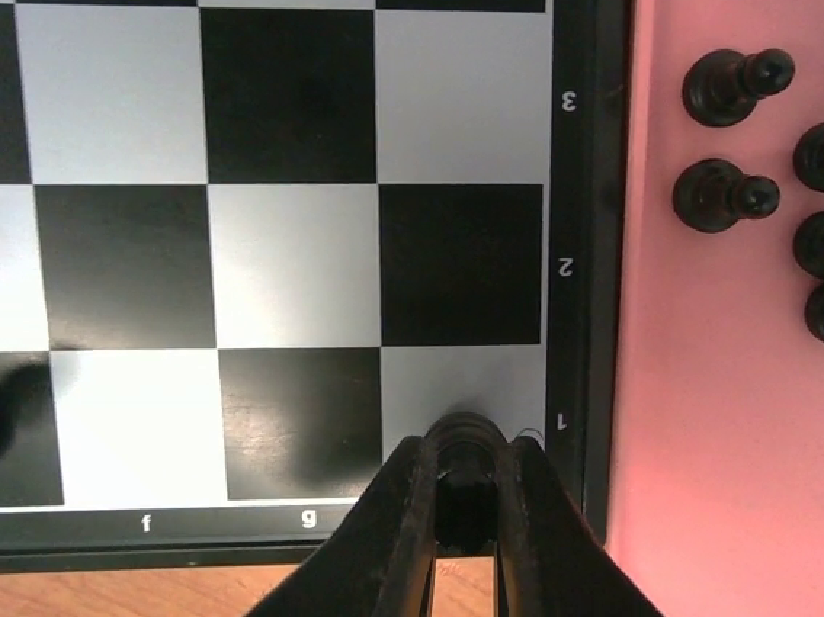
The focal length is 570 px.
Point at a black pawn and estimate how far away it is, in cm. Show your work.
Pixel: (724, 86)
Edges: (689, 113), (775, 49)
Size in the image = sqrt((775 - 689)**2 + (113 - 49)**2) = 107 px
Actual size ~ 2.1 cm
Depth = focal length * actual size / size in the image = 570 * 2.1 / 107 = 11.2 cm
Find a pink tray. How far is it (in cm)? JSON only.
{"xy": [770, 482], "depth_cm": 13.5}
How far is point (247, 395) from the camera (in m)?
0.11
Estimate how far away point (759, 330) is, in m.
0.13
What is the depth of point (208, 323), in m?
0.11
